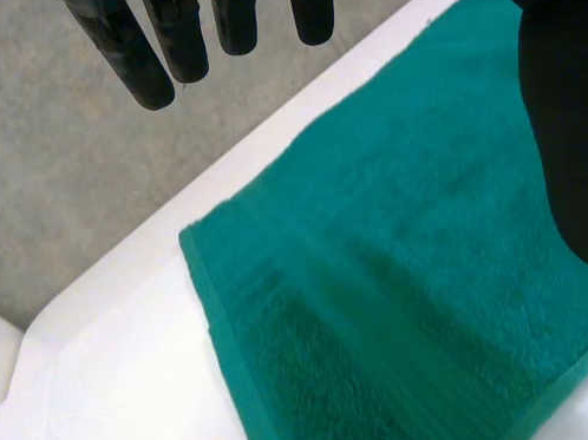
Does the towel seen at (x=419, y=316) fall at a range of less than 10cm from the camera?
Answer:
nope
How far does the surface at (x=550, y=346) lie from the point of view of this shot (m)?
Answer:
0.173m
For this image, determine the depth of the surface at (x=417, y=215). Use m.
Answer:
0.273m
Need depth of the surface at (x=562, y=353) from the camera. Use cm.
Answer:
16.8cm
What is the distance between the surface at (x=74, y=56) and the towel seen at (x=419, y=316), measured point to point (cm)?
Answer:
50.5cm
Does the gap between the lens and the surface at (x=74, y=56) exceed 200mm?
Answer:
yep
